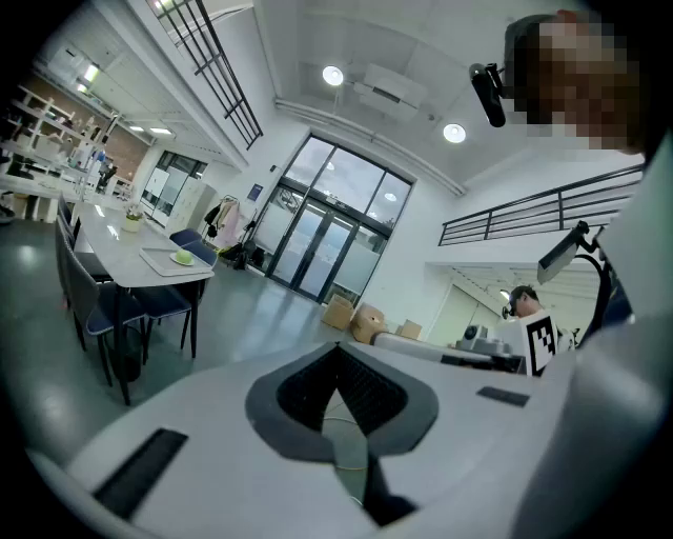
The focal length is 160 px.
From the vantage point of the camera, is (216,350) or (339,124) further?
(339,124)

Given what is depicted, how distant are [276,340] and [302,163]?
14.828ft

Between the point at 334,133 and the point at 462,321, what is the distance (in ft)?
22.67

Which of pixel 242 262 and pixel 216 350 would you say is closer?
pixel 216 350

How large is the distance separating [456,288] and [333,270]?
3.78 meters

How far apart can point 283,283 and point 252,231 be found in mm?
1606

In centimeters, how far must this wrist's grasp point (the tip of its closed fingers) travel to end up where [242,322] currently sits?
239.0

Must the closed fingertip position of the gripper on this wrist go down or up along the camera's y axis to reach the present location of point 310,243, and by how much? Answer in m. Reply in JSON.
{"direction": "up", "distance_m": 0.731}

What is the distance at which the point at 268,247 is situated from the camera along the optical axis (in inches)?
159.88

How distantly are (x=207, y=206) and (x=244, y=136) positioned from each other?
2.18 m

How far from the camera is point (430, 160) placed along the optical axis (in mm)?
3448

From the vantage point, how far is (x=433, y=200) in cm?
400.8

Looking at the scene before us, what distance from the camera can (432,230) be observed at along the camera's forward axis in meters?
4.04

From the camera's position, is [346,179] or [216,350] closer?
[216,350]

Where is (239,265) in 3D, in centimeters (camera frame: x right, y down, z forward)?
(-234.1, -8.3, 352.4)

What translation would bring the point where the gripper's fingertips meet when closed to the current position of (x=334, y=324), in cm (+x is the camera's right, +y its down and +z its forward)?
(-2.3, 115.3, 322.8)

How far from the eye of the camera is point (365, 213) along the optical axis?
420.1 centimetres

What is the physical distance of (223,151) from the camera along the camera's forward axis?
8.866 feet

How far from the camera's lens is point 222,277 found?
2.78m

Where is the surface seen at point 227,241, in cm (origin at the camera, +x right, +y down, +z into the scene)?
(-268.1, -68.7, 348.6)

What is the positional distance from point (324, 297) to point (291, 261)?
1.30 meters

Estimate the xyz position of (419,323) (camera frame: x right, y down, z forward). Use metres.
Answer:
(2.376, 1.555, 4.102)

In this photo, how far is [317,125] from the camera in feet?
12.04

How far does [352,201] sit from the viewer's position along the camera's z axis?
4.17m

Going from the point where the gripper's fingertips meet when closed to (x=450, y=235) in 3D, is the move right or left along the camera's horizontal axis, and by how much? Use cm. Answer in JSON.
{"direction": "right", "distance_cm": 307.7}
